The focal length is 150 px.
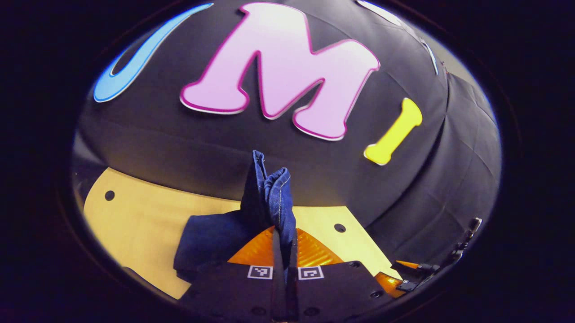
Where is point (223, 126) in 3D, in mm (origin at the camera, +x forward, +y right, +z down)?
(241, -119, -79)

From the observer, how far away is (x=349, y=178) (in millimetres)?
439

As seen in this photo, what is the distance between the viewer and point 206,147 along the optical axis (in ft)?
0.847

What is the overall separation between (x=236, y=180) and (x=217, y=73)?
27.3 centimetres

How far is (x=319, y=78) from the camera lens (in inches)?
8.69

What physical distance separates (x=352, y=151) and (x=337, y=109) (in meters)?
0.151

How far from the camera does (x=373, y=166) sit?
42.9 cm

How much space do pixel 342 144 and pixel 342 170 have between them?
0.103m

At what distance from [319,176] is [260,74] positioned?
1.067ft

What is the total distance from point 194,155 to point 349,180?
45.5 centimetres

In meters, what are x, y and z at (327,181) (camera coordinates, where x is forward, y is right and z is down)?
(0.425, 0.126, 0.062)

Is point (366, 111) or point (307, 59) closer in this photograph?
point (307, 59)

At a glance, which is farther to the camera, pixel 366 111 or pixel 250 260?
pixel 366 111

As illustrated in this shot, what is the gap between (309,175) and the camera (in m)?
0.387

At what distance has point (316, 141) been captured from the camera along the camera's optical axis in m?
0.317

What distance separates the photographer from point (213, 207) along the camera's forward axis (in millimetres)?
362

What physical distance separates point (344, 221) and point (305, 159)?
15.18 inches

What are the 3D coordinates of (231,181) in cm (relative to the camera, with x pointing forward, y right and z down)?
(34.1, -14.0, 5.2)

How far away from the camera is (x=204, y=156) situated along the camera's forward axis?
0.273m

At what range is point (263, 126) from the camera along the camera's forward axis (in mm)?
265

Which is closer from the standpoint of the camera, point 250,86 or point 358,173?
point 250,86

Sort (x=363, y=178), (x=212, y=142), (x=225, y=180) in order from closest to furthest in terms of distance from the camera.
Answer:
(x=212, y=142) → (x=225, y=180) → (x=363, y=178)

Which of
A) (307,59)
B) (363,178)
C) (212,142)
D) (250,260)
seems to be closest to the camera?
(250,260)
